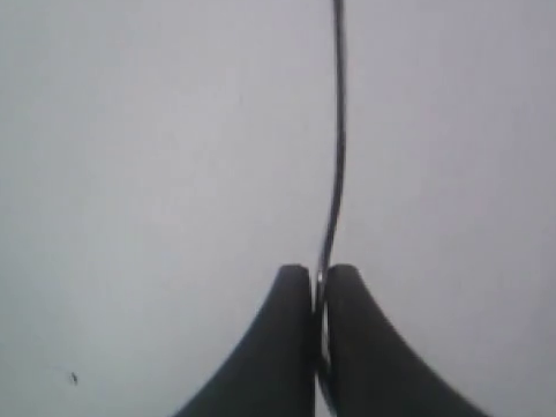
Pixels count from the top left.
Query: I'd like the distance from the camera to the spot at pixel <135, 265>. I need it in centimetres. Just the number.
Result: 26
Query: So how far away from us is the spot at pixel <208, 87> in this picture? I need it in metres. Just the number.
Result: 0.24
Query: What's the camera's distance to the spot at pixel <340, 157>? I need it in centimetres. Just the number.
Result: 22
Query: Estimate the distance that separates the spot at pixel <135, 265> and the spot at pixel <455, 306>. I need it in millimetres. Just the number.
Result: 140
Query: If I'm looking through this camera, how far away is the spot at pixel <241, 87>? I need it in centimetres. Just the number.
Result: 23
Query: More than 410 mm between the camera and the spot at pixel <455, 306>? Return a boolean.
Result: false
